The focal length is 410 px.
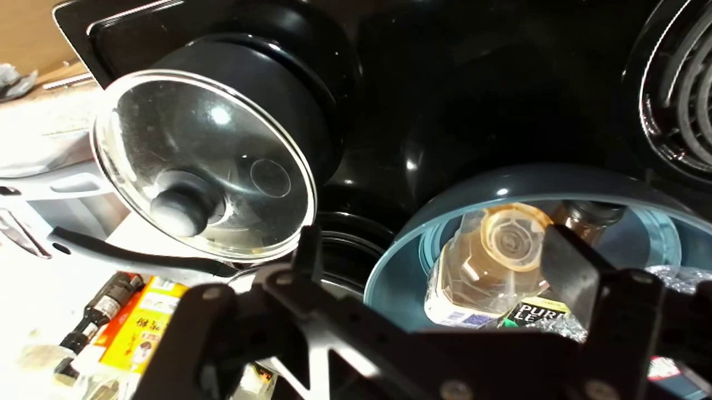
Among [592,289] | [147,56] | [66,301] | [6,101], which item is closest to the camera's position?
[592,289]

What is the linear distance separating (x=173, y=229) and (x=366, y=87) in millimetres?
200

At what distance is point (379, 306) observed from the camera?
1.211 ft

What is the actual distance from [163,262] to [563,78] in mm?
457

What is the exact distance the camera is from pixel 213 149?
30.8 centimetres

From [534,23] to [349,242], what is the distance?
287 millimetres

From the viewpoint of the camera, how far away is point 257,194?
31.7cm

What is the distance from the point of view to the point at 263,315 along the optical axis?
11.1cm

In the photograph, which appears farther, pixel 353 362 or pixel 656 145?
pixel 656 145

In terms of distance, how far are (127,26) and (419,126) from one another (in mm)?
281

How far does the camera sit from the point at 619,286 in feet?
0.369

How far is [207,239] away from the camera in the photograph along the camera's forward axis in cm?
39.9

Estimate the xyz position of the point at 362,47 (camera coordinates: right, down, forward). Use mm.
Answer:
(3, -129, 341)

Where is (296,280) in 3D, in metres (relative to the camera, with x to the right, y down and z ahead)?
(-0.018, 0.023, 0.117)

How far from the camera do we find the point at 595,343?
0.083 metres

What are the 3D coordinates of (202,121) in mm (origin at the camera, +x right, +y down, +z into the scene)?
(-115, -59, 301)

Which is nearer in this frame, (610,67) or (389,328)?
(389,328)

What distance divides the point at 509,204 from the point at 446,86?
5.08 inches

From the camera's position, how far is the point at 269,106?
29.3 centimetres

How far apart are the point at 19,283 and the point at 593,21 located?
1023 mm

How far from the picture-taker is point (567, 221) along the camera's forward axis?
0.299m

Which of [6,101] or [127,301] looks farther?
[127,301]

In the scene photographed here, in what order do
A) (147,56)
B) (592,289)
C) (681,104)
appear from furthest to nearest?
1. (147,56)
2. (681,104)
3. (592,289)
